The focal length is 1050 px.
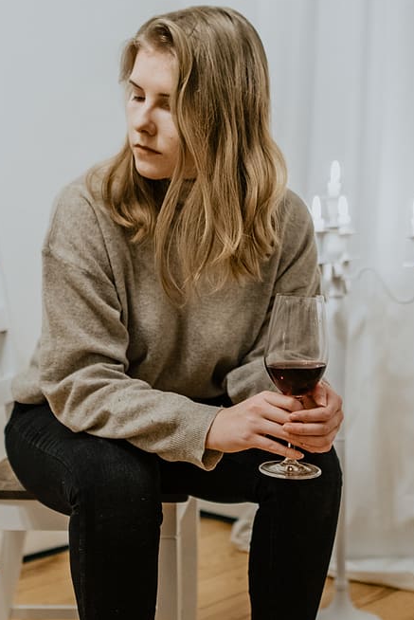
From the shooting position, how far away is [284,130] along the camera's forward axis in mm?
2596

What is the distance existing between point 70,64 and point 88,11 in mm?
150

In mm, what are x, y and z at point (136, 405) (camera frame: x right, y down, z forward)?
(-89, 120, 1325)

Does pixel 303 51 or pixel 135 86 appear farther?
pixel 303 51

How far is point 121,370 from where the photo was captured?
1.40 metres

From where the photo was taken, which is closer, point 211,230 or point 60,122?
point 211,230

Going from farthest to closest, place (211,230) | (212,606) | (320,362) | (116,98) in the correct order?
1. (116,98)
2. (212,606)
3. (211,230)
4. (320,362)

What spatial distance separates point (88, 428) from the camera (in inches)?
53.2

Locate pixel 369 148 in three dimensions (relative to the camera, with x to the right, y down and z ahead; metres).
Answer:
(0.38, -0.37, 2.45)

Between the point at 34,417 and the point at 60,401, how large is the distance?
5.7 inches

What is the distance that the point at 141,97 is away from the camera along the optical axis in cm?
146

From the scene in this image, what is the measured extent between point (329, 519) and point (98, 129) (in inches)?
61.0

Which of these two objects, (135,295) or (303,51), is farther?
(303,51)

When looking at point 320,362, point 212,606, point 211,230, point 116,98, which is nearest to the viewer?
point 320,362

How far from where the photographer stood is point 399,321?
240 centimetres

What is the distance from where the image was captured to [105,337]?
1.42 m

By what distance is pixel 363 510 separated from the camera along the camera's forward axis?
244 centimetres

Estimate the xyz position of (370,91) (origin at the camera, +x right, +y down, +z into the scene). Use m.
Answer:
(0.38, -0.50, 2.44)

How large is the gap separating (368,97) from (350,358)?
2.00 ft

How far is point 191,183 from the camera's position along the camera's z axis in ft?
4.94

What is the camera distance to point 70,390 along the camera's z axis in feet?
4.50

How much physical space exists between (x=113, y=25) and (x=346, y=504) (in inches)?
52.2

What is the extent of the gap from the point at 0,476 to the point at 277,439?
51cm
